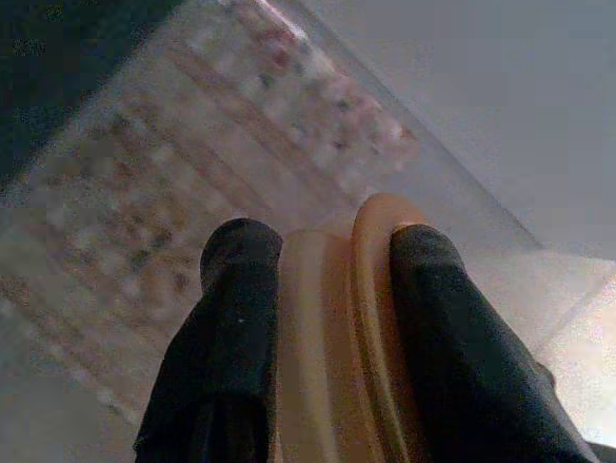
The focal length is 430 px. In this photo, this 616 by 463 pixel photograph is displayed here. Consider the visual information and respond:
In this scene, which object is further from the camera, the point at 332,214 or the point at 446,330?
the point at 332,214

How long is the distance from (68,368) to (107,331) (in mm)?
87

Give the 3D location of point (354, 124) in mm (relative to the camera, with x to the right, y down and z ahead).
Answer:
(70, -162, 643)

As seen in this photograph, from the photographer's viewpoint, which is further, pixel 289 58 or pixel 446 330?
pixel 289 58

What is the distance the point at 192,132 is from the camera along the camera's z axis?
63.2 centimetres

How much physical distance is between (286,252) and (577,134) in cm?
40.7

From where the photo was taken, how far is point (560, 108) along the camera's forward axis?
380 mm

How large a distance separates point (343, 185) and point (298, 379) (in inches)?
23.24

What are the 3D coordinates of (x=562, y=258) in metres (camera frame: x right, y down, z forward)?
(0.410, 0.044, 0.685)

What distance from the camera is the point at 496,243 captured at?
67.3 centimetres

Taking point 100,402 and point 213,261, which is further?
point 100,402

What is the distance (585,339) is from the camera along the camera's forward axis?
2.283 ft

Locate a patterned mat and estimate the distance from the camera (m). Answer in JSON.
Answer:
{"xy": [173, 182], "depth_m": 0.635}

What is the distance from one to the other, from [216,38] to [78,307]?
0.458 meters

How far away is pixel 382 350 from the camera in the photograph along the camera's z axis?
0.222ft

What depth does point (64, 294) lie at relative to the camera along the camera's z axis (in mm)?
639

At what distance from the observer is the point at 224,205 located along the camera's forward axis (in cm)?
64.1

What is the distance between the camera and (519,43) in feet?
1.161
